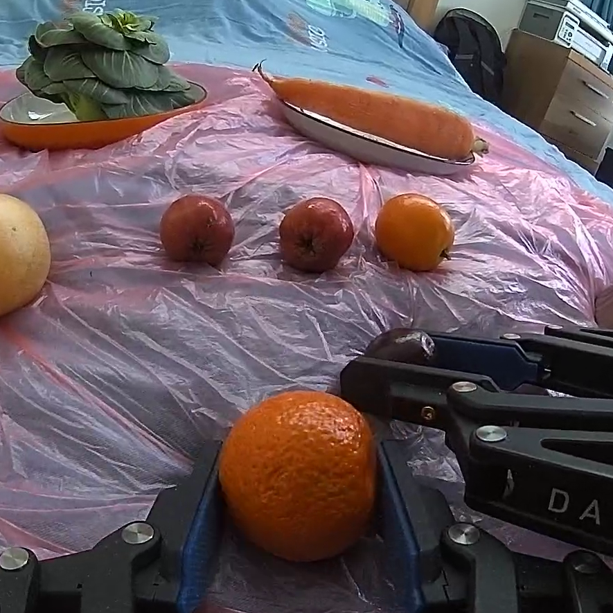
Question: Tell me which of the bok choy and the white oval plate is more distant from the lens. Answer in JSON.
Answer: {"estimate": "white oval plate"}

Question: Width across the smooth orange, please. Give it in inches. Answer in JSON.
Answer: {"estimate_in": 1.6}

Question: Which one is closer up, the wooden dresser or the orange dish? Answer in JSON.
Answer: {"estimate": "orange dish"}

